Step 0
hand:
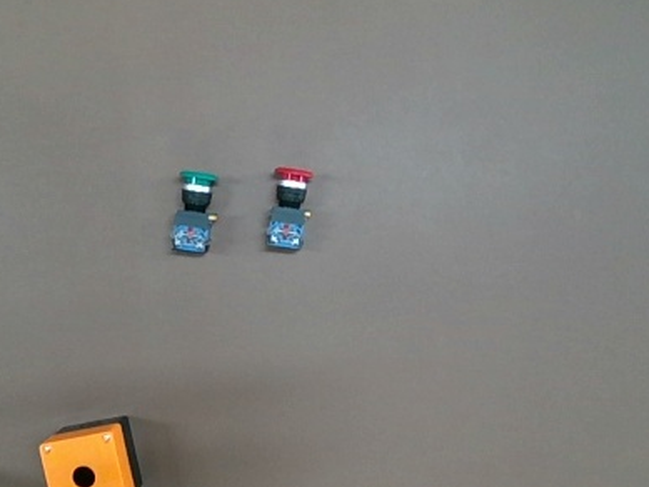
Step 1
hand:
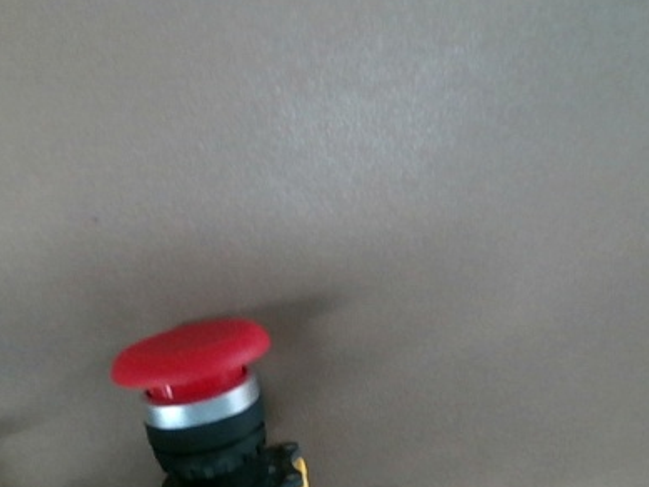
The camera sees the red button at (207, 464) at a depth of 15.1 centimeters.
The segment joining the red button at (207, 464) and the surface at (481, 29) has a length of 13.3 centimeters.
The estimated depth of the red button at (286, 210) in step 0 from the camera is 63.5 centimeters.
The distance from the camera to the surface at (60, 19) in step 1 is 16.9 centimeters.
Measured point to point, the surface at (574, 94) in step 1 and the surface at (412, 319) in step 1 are 7.4 centimeters apart.
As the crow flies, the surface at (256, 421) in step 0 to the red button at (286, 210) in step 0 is 21.8 centimeters.
